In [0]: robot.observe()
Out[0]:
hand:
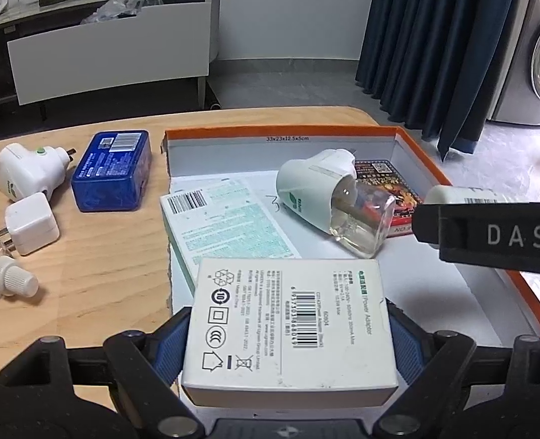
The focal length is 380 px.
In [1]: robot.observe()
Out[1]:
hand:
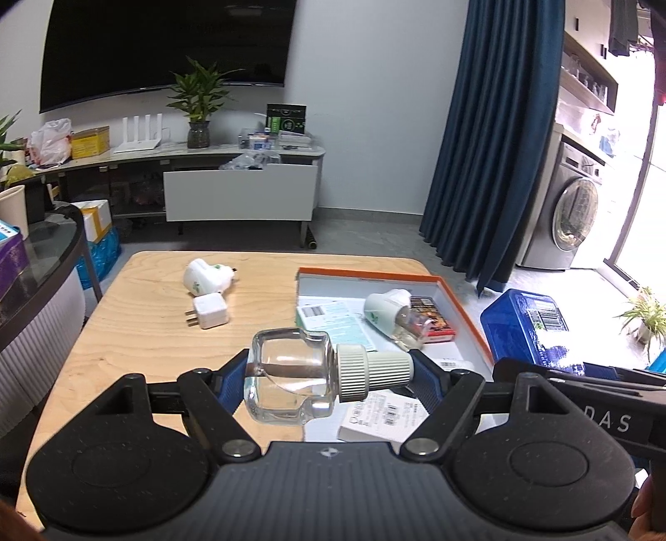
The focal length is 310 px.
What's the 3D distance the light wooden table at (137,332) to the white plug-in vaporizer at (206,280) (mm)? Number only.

121

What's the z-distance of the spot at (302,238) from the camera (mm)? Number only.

1408

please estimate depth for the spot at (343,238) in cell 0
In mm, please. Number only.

277

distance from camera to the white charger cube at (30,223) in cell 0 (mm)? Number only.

247

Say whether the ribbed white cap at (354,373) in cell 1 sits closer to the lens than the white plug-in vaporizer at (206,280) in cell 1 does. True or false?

True

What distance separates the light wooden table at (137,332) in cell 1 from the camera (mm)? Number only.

348

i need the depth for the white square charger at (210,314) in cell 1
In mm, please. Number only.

373

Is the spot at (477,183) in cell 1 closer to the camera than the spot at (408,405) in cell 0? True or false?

False

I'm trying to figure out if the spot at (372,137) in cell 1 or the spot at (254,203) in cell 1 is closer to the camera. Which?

spot at (254,203) in cell 1

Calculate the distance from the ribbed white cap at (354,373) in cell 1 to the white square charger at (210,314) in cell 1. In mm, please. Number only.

298

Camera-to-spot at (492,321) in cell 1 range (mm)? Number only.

174

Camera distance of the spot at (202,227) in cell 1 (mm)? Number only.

1461

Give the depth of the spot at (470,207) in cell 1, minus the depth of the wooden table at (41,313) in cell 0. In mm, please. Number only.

1102

